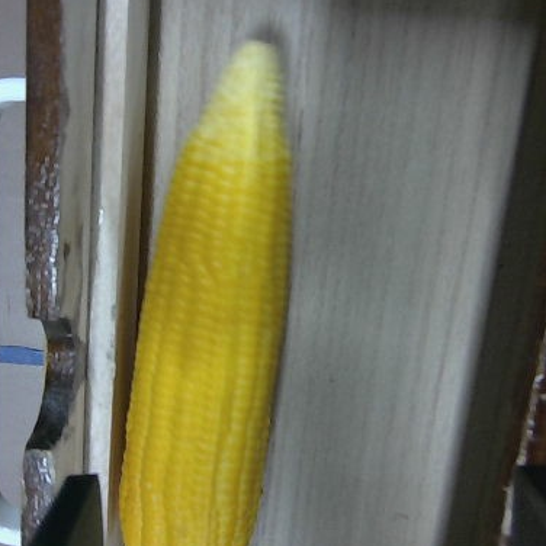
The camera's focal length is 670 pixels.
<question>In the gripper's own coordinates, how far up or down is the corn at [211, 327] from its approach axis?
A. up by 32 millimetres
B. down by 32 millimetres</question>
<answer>A. up by 32 millimetres</answer>
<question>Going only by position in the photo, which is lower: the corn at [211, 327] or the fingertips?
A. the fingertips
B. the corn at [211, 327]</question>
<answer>A. the fingertips</answer>
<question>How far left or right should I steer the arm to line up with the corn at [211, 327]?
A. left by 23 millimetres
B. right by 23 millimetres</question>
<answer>A. left by 23 millimetres</answer>
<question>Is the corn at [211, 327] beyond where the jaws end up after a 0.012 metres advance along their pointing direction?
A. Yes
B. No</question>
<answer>A. Yes</answer>
